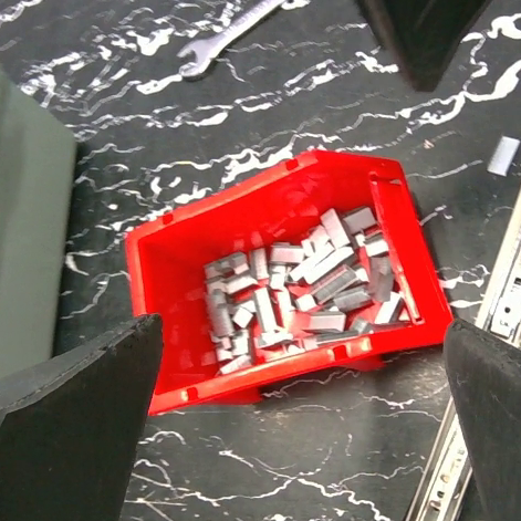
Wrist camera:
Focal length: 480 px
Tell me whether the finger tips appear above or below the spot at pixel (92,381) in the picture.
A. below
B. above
B

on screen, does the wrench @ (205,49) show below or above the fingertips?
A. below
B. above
B

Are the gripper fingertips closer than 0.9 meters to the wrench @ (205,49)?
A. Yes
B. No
A

